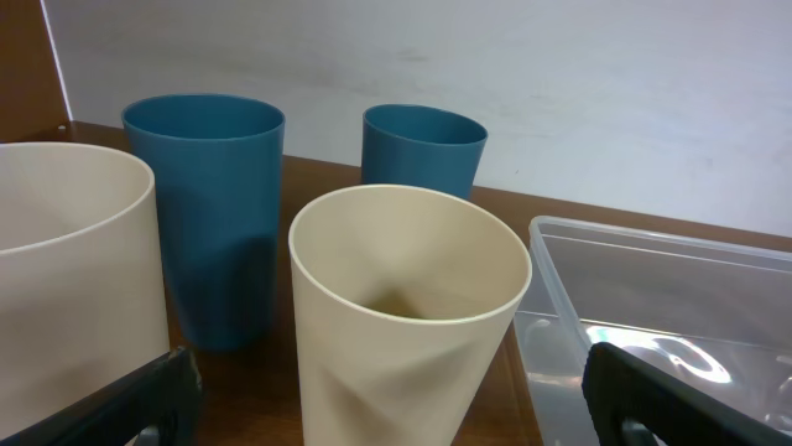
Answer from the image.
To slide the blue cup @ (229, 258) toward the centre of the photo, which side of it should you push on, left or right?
Left.
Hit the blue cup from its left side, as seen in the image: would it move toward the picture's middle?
Yes.
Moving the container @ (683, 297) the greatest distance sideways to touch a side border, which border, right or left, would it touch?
Left.
